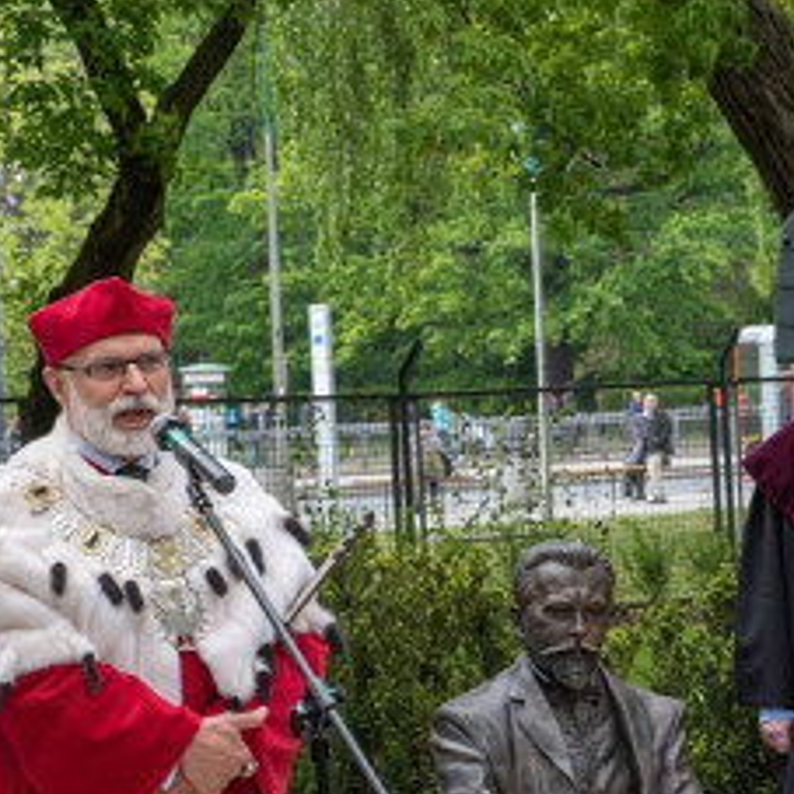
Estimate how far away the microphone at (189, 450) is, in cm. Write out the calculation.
Opposite edges: (159, 421), (233, 491)
Actual size across the view ≈ 18.1 cm
Size in pixels = √((233 - 159)² + (491 - 421)²) = 102 px
Focal length ≈ 2860 px
Distance from the camera = focal length × actual size / size in pixels = 2860 × 18.1 / 102 = 507.5 cm
